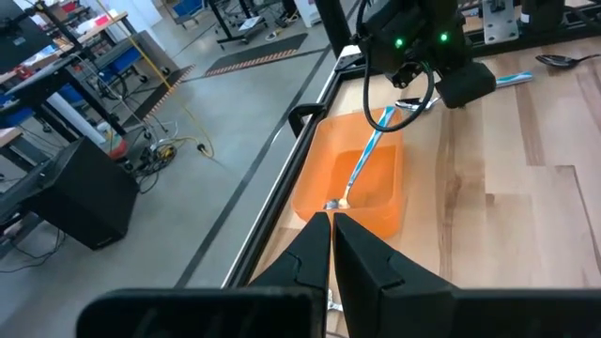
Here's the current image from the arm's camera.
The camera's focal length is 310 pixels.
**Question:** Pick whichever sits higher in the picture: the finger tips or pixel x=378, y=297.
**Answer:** In the picture, the finger tips appear higher than pixel x=378, y=297.

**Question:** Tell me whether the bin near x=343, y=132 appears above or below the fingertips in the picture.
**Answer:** The bin near x=343, y=132 appears above the fingertips in the picture.

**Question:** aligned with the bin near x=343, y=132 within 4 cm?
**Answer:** no

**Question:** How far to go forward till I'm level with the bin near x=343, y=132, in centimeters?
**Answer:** Looking down the gripper's axis, the fingertips are behind the bin near x=343, y=132 by 38.7 cm.

